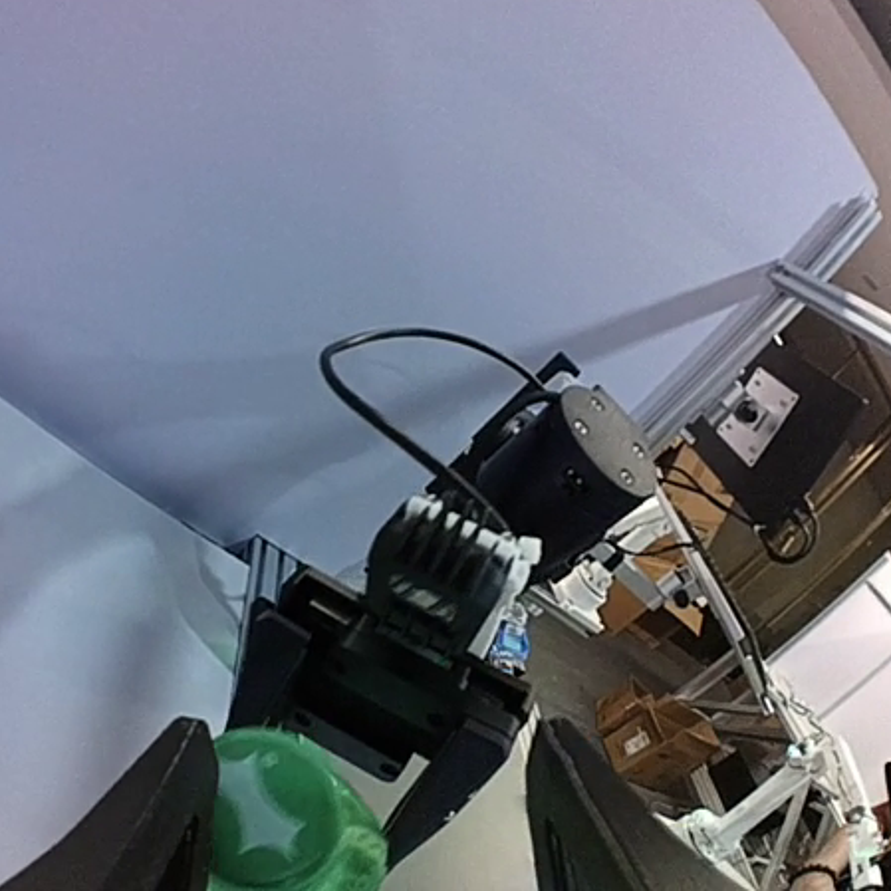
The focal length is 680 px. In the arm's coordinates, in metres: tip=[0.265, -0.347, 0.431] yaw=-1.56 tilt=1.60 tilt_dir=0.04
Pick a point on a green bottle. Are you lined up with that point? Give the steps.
Green bottle: pixel (296, 830)
Where the gripper would land, going straight down: (313, 789)
Gap right in the image: about 0.001 m
Gap up in the image: about -0.006 m
Image right, in the arm's axes = (cos(yaw), sin(yaw)) = (cos(-1.56), sin(-1.56)) = (0.011, -1.000)
Image up, in the arm's axes = (-sin(yaw), cos(yaw)) = (1.000, 0.011)
Move = gap right * image right + gap up * image up = 0.001 * (0.011, -1.000) + (-0.006) * (1.000, 0.011) = (-0.006, -0.001) m
Goal = tip + move = (0.265, -0.347) + (-0.006, -0.001) = (0.259, -0.348) m
Distance to move = sqrt((-0.006)^2 + (-0.001)^2) = 0.006 m
Lined up (within 0.02 m)? 0.006 < 0.02, so yes
